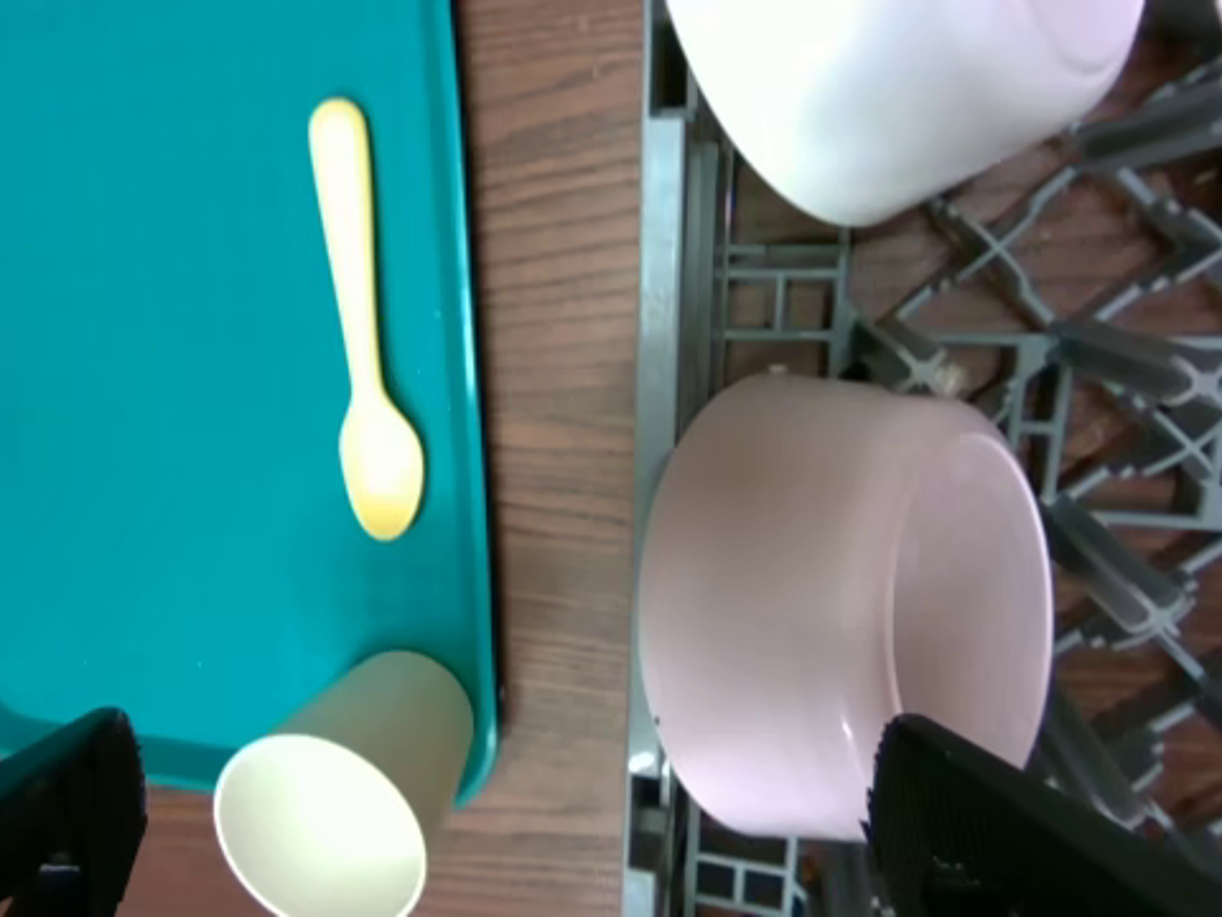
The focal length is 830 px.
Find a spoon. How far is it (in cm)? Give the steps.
Location: (385, 469)
Opposite edges: (323, 106), (395, 536)
Size in pixels = sqrt((395 - 323)^2 + (536 - 106)^2) = 436 px
True size: about 15.7 cm
Depth = focal length * true size / size in pixels = 830 * 15.7 / 436 = 29.9 cm
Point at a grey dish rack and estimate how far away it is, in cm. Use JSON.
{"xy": [1205, 385], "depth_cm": 16.3}
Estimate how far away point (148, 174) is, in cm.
32.4
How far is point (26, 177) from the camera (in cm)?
34.2
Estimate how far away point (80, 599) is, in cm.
39.1
